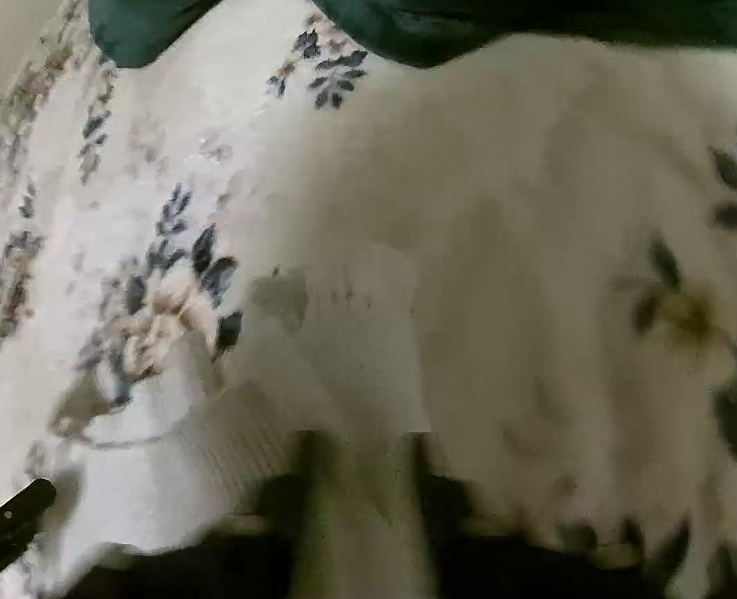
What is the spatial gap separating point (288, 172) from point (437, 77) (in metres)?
0.09

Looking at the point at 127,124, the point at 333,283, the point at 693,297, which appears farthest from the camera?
the point at 127,124

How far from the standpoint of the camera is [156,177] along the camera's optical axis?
10.21 inches

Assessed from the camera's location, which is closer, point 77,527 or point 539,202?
point 539,202

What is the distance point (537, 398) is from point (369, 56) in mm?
185

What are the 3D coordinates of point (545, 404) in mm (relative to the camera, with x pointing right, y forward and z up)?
(64, 143, -37)

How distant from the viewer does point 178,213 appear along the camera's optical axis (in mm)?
241

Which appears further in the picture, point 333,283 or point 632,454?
point 333,283

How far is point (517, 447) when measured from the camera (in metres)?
0.14

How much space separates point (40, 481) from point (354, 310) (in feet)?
0.99

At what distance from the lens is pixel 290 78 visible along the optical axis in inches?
8.79

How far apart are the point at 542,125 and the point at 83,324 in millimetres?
323

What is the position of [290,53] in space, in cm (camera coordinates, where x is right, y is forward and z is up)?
(-4.7, 22.8, 15.1)

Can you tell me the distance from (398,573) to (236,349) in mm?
126

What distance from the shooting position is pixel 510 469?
5.64 inches

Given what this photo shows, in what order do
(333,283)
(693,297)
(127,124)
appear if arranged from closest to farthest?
(693,297)
(333,283)
(127,124)

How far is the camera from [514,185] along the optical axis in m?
0.16

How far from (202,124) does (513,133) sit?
0.19 metres

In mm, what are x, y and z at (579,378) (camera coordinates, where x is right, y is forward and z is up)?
(76, 139, -27)

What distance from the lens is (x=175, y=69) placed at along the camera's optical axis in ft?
0.92

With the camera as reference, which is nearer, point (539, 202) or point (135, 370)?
point (539, 202)

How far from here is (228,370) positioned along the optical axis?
0.20 m

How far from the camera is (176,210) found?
24.3 cm
